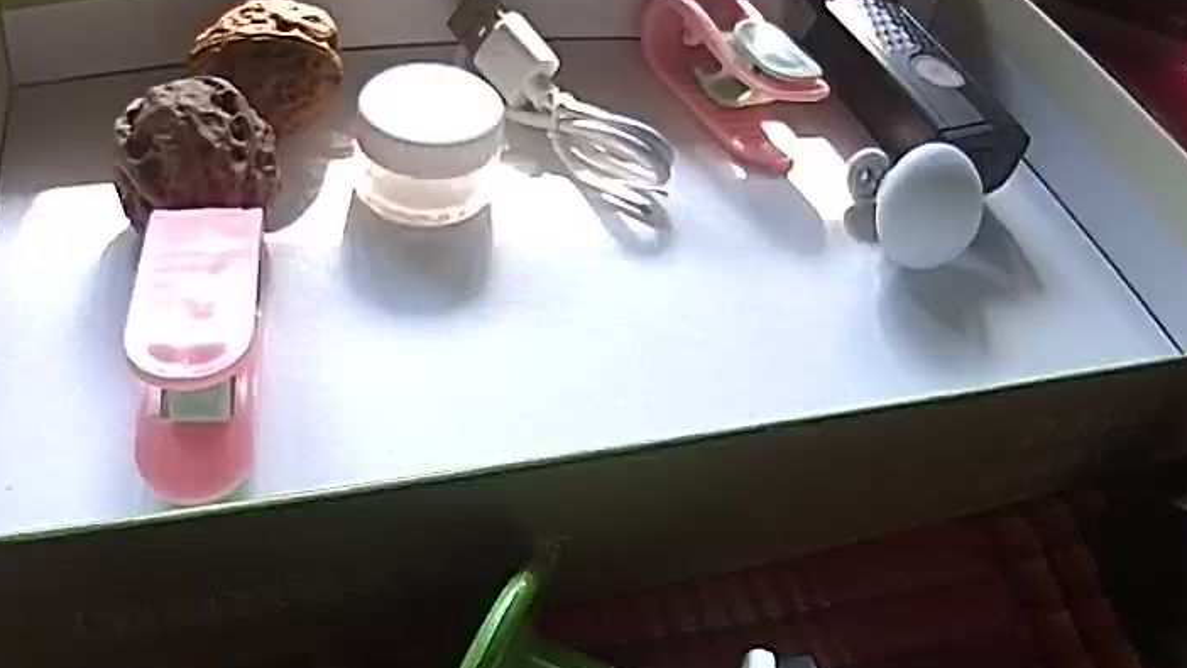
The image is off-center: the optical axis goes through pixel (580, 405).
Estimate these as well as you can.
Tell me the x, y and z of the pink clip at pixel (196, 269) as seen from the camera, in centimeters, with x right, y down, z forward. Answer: (-5.5, -2.1, 13.9)
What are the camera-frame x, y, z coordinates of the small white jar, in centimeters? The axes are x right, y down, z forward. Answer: (-2.7, -5.3, 17.9)
